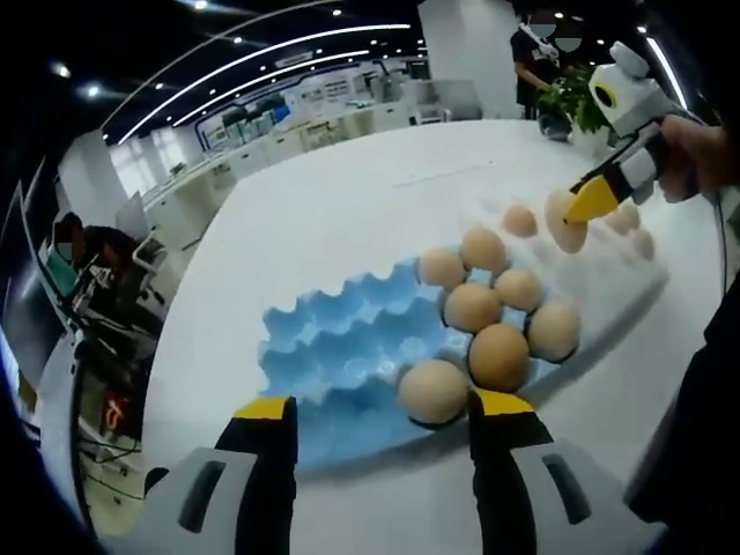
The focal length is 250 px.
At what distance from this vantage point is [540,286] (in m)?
0.169

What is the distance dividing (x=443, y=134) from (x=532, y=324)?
794 mm

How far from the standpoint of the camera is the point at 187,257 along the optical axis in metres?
2.296

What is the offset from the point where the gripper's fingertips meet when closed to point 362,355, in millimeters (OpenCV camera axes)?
(-9, 2, 47)

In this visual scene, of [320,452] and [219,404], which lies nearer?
[320,452]

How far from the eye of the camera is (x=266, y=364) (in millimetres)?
174

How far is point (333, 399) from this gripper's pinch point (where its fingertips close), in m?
0.041

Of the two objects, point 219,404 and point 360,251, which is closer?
point 219,404

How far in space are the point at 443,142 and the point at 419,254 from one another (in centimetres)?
54.3

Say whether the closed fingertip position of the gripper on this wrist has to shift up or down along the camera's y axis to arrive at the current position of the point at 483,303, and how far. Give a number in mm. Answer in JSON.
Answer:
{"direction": "up", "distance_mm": 36}

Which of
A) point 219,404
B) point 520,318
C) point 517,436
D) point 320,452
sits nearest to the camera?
point 517,436

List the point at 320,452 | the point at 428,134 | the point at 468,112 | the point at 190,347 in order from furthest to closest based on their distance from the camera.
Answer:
the point at 468,112 > the point at 428,134 > the point at 190,347 > the point at 320,452

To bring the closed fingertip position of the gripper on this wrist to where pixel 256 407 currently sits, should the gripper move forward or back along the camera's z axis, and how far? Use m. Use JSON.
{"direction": "back", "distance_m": 0.038}

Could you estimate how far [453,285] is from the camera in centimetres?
19.0

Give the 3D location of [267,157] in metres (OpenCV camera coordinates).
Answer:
(-1.161, -1.306, 2.164)

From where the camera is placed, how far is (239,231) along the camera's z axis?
0.441m

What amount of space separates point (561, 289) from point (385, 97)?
11.533 ft

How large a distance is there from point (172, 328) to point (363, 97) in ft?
13.836

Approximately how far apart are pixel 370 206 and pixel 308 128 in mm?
2520

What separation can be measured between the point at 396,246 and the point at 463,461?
243mm

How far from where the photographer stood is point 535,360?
0.133 m

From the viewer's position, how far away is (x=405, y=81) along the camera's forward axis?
216.1 cm

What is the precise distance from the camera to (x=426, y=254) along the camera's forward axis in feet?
0.663

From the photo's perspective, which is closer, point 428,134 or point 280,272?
point 280,272

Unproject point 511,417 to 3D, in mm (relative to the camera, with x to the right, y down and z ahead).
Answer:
(53, 54, 76)

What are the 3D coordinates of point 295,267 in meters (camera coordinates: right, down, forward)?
(-0.109, -0.019, 0.311)

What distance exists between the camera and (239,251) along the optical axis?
0.379m
